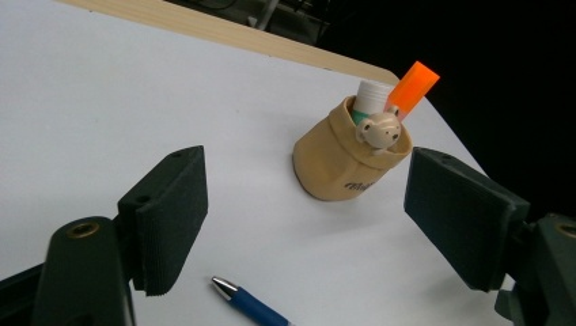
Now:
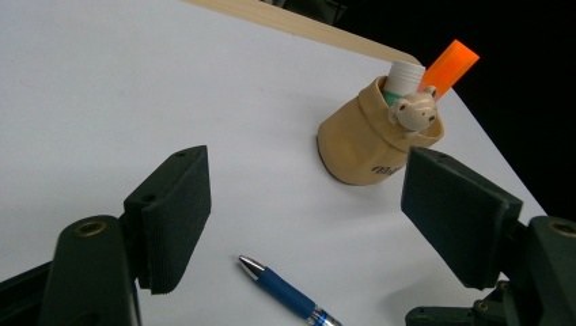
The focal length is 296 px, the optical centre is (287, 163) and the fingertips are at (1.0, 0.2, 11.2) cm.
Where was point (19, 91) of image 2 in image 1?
out of view
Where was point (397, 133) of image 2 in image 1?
[365, 151]
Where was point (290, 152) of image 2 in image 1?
[264, 171]
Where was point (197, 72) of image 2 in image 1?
[173, 96]
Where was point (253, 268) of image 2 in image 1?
[226, 288]
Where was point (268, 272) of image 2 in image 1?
[241, 292]
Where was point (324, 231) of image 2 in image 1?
[299, 248]
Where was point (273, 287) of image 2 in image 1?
[246, 306]
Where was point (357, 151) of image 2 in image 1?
[330, 168]
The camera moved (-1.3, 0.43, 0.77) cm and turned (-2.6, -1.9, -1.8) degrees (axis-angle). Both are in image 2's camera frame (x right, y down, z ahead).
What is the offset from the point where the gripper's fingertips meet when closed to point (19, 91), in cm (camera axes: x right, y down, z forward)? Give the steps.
Same point in image 1: out of view, so can't triangulate
Depth by eye: about 16.8 cm
Right of the camera: about -15.4 cm
Down from the camera: about -4.1 cm
From the fingertips = (right, down, depth) - fingertips = (-15.4, -4.1, 16.8) - (1.0, 0.2, 11.2) = (-16.4, -4.3, 5.6) cm
Between the fingers? no
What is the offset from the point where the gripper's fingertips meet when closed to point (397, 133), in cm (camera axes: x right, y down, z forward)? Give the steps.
Same point in image 1: (365, 151)
Lens distortion: small
Without the rotation = (365, 151) rotated by (2.6, 1.9, 1.8) degrees = (376, 140)
Shift in x = 376 - 397 = -21 px
Pixels from centre = 376 - 287 = 89 px
Depth = (focal length * move right - pixels from centre * move ahead) / shift = (296 * (-1.3) - 89 * 0.77) / (-21) = (-384.8 - 68.53) / (-21) = -453.33 / (-21) = 21.6 cm
Right of the camera = (x - centre x) * depth / focal length = (397 - 287) * 21.6 / 296 = 8.0 cm
Down from the camera = (y - centre y) * depth / focal length = (133 - 163) * 21.6 / 296 = -2.2 cm
From the fingertips = (right, down, depth) - fingertips = (8.0, -2.2, 21.6) - (1.0, 0.2, 11.2) = (7.0, -2.4, 10.4) cm
Between the fingers? no
